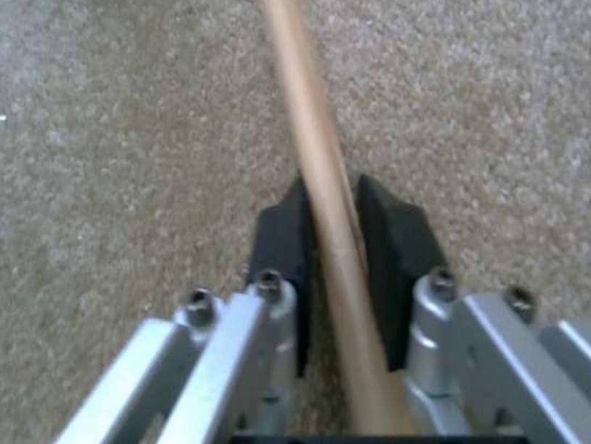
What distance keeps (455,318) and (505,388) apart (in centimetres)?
1.5

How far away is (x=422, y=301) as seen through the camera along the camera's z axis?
7.8 cm

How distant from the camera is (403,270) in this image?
8.3cm

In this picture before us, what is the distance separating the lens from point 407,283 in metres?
0.08

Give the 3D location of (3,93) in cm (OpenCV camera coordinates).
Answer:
(-13.2, -4.4, 15.6)

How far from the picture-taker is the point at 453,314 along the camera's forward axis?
74mm

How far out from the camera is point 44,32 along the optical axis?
0.16 meters

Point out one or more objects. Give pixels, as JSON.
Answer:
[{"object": "wooden stick", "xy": [316, 157]}]

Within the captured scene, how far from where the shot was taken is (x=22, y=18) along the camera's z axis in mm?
166

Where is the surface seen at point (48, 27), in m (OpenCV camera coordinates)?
(-0.118, -0.070, 0.164)

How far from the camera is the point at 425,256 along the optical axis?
85 mm

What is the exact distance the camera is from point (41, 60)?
0.16 meters
